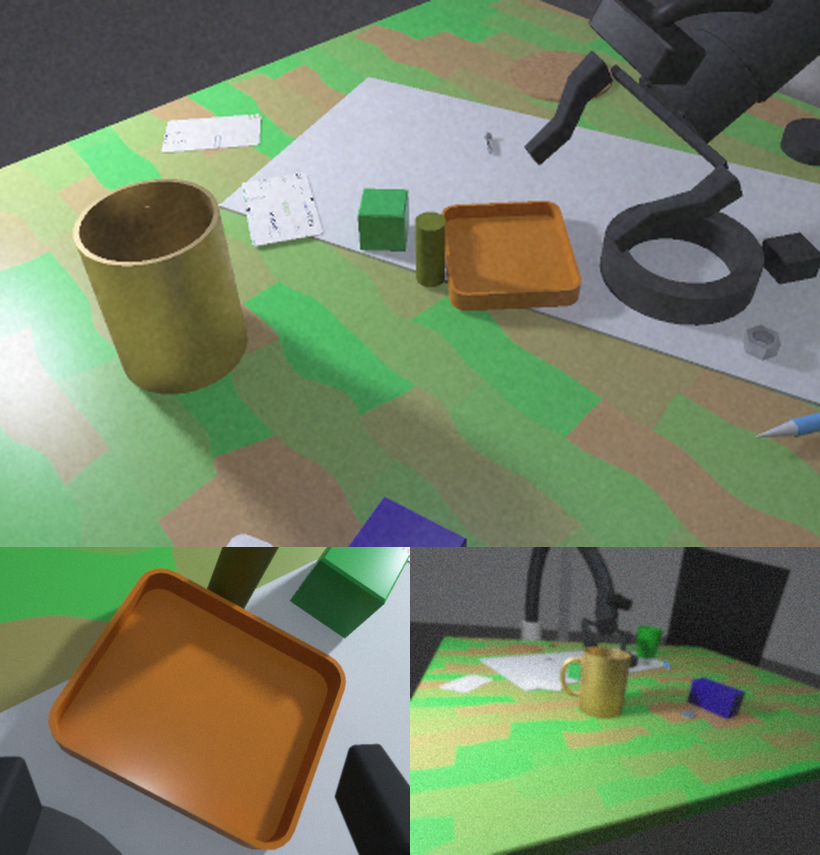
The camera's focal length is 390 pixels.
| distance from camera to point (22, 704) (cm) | 16 |
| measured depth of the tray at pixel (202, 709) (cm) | 17 |
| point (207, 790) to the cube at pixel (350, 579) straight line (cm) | 11 |
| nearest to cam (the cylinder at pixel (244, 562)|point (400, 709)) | cylinder at pixel (244, 562) |
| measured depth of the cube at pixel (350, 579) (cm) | 17 |
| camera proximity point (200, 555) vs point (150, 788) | point (150, 788) |
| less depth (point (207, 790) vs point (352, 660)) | point (207, 790) |
